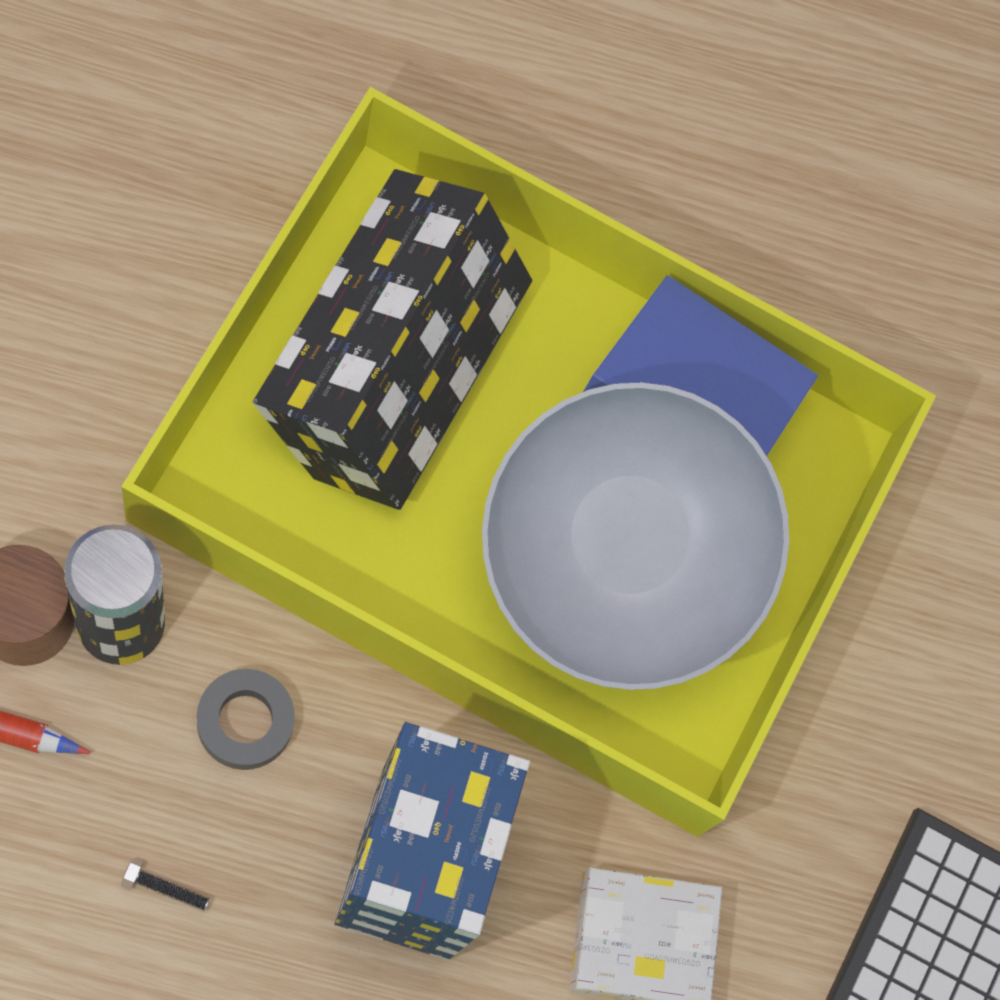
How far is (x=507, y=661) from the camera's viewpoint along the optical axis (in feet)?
4.60

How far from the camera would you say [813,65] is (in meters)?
1.55

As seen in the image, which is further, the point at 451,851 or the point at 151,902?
the point at 151,902

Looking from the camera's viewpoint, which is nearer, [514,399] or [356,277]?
[356,277]

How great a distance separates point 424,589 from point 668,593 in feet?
0.50

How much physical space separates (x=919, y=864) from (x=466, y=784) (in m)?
0.33

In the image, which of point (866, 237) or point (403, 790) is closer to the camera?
point (403, 790)

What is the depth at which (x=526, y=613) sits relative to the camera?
1.34m

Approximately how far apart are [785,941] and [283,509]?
404 mm

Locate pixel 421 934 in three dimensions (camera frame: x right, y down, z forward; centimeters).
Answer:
(-4.4, 24.2, 126.7)

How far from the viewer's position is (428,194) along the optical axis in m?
1.37

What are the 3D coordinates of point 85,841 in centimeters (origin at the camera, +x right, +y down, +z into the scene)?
(-24.4, 20.1, 134.3)

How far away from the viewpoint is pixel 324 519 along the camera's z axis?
1.41 meters

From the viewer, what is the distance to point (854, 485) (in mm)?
1462

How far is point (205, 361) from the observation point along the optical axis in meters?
1.35

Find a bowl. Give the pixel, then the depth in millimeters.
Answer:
(635, 536), 1366 millimeters

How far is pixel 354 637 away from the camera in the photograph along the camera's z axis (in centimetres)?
137.2

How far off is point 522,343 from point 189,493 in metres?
0.23
